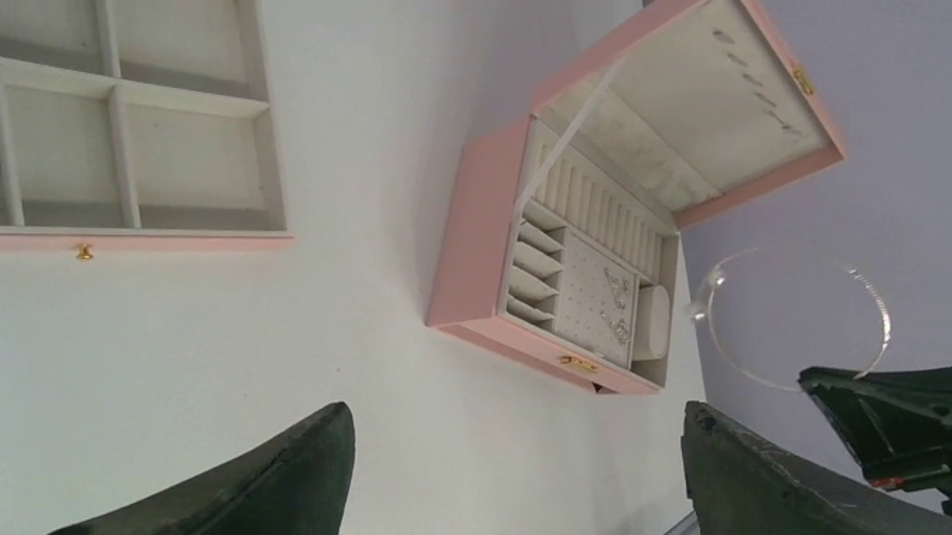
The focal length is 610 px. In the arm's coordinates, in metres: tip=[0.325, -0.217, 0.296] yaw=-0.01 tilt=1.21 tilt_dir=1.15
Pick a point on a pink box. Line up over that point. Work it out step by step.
Pink box: pixel (685, 109)
Spot straight below the gripper: (159, 426)
Gap right in the image ~ 0.318 m
Gap up in the image ~ 0.255 m
Image right, in the arm's axes = (cos(yaw), sin(yaw)) = (cos(-0.01), sin(-0.01)) = (1.000, -0.010)
Image up, in the arm's axes = (-sin(yaw), cos(yaw)) = (0.010, 1.000)
Move = gap right * image right + gap up * image up = 0.318 * (1.000, -0.010) + 0.255 * (0.010, 1.000) = (0.321, 0.252) m
Goal = tip + move = (0.325, -0.217) + (0.321, 0.252) = (0.646, 0.035) m
Distance to move = sqrt(0.321**2 + 0.252**2) = 0.408 m
Lined up before the move (within 0.02 m)? 0.408 >= 0.02, so no
